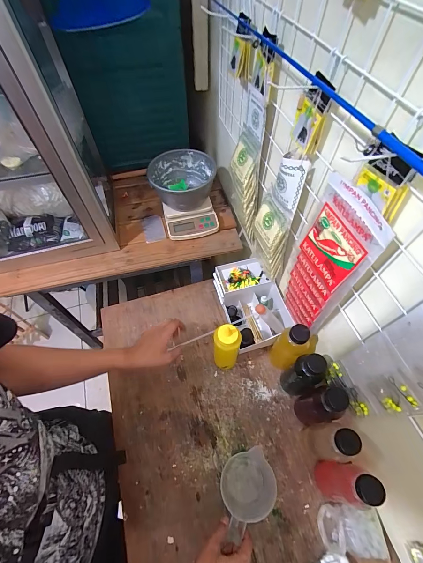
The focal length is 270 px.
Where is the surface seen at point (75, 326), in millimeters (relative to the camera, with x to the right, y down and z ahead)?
(-528, 175, 1027)

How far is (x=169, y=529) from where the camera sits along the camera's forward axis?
1.746ft

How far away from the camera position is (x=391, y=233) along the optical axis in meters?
0.29

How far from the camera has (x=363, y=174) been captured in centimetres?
31.6

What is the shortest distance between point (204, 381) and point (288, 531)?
13.21 inches

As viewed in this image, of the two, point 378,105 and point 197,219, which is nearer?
point 378,105

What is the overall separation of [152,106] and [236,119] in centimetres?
32.9

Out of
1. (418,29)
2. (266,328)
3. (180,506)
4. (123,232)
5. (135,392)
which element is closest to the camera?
(418,29)

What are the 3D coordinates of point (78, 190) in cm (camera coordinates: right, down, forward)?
(-31.9, -21.8, 63.4)

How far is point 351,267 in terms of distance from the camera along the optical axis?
36.7cm

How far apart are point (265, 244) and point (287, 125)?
0.758 feet

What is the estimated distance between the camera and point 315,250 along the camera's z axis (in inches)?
17.01

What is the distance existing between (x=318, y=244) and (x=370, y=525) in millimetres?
560

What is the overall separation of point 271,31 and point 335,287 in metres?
0.42

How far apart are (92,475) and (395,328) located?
1.583 ft

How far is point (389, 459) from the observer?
47.2cm

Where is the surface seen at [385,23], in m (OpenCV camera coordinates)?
(0.177, -0.263, 0.270)

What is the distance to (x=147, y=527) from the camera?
21.19 inches

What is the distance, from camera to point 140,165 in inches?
39.66

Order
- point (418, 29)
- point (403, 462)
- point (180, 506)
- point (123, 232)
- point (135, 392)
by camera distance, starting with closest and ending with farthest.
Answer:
point (418, 29)
point (403, 462)
point (180, 506)
point (135, 392)
point (123, 232)

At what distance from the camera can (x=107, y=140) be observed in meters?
0.96

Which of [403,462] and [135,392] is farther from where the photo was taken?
[135,392]

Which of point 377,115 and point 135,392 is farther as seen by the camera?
point 135,392
